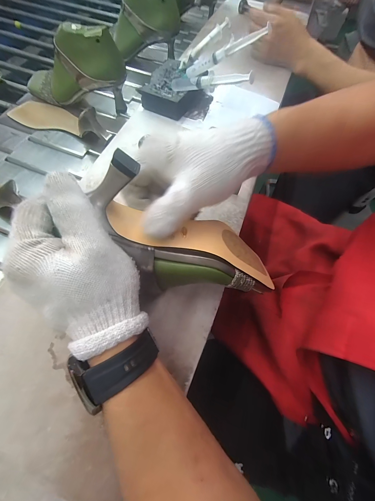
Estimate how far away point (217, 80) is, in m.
0.355
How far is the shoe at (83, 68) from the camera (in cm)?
45.2
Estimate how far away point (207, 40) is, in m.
0.412
